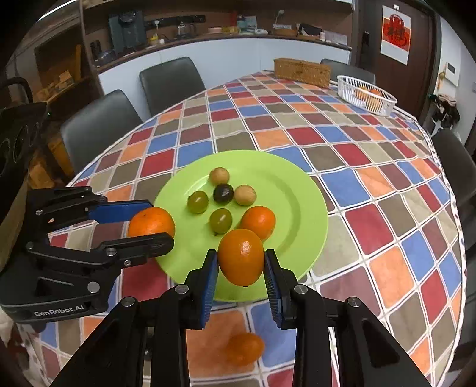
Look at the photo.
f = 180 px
[request] How wide is the large orange at (x=240, y=249), so I know how far to open the claw in mm?
[reply] 30 millimetres.
[request] Which is the more faraway one, the green plate or the smaller orange at (x=258, y=219)?
[reply] The green plate.
[request] Which of the brown woven box at (x=311, y=73) and the large orange at (x=240, y=249) is at the front, depth-wise?
[reply] The large orange.
[request] I'd like the distance from the camera to the white basket. [mm]
[reply] 474 millimetres.
